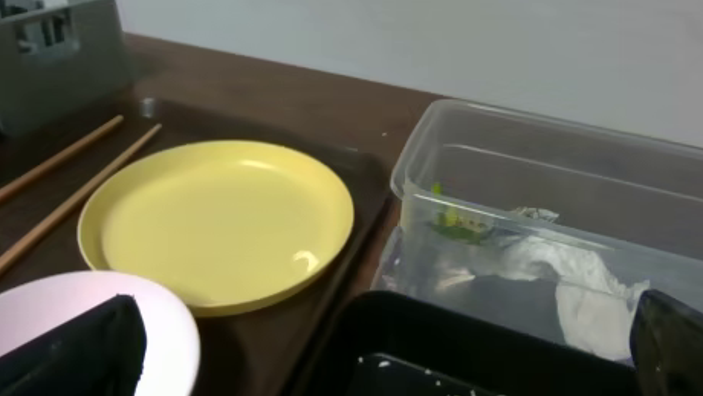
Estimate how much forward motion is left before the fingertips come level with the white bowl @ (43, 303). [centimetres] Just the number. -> 11.6
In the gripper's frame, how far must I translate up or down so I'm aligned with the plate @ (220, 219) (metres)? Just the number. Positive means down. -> 0.124
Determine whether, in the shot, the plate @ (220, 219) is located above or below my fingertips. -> above
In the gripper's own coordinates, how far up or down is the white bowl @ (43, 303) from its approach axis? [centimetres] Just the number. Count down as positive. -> 9.4
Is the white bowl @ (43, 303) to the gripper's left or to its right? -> left
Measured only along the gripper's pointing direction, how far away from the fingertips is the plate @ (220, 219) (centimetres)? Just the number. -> 24.3
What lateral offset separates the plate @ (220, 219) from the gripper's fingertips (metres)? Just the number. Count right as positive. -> -0.118
